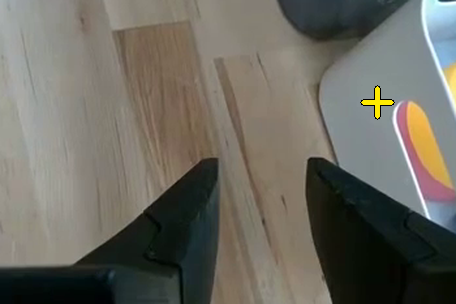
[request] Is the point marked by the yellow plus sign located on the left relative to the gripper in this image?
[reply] Nope
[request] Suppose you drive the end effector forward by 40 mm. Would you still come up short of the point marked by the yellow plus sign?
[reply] Yep
